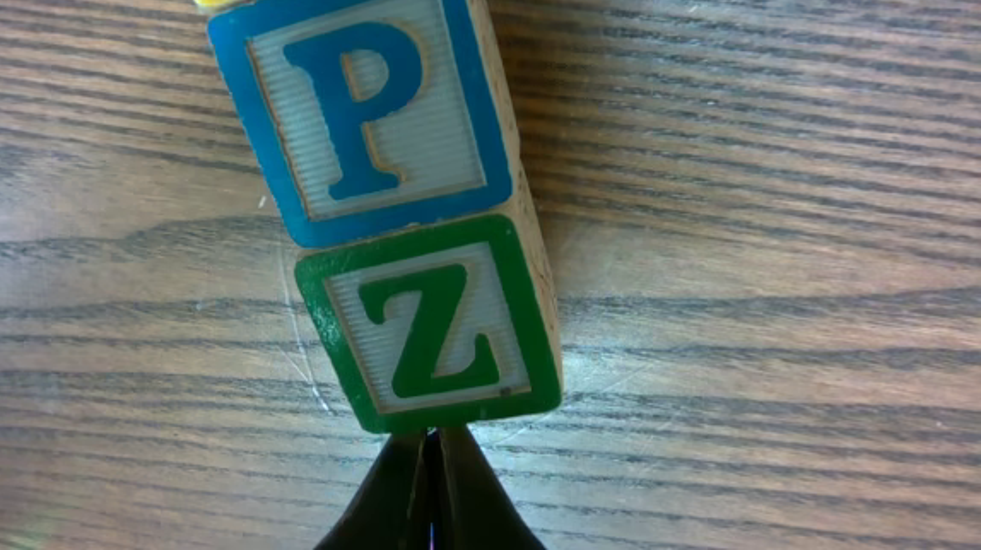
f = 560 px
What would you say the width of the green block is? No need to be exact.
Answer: 1 in
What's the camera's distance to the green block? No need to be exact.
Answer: 3 in
